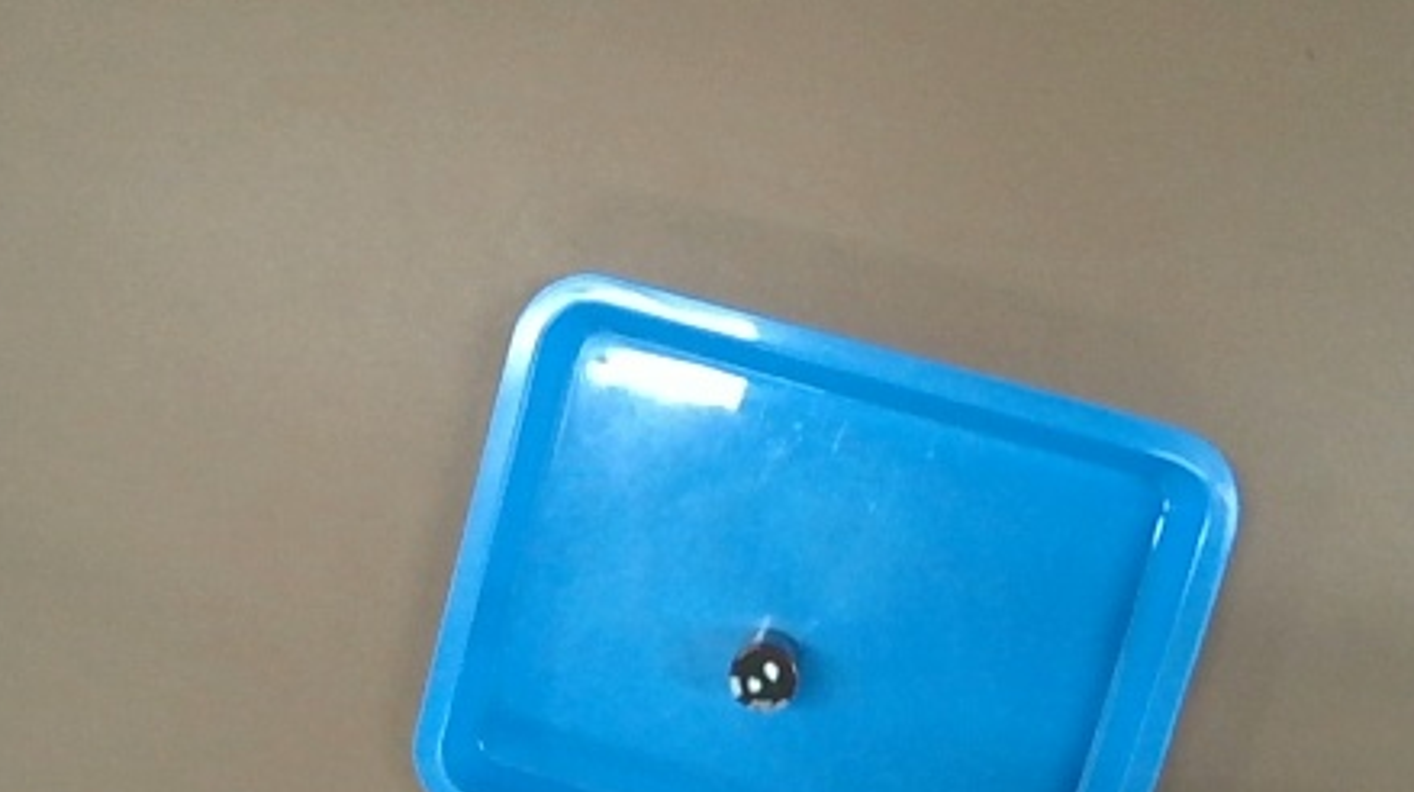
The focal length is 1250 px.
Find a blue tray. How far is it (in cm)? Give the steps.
Position in the image: (984, 558)
Opposite edges: (466, 534), (1171, 726)
Size in the image = √((1171 - 466)² + (726 - 534)²) = 731 px
Physical size ≈ 33.3 cm
Depth = focal length × physical size / size in the image = 1250 × 33.3 / 731 = 56.9 cm
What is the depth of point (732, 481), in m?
0.59
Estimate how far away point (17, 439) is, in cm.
62.1
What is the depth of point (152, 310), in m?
0.61
